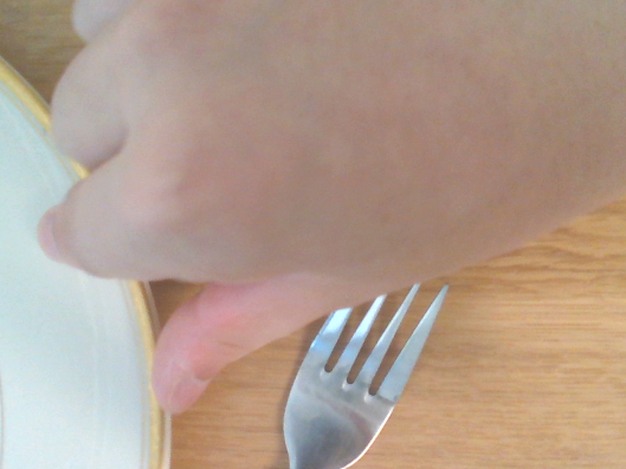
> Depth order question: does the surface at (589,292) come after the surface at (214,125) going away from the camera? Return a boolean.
True
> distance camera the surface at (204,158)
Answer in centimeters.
Approximately 10.9 centimeters
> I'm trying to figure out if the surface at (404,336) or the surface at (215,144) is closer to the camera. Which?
The surface at (215,144)
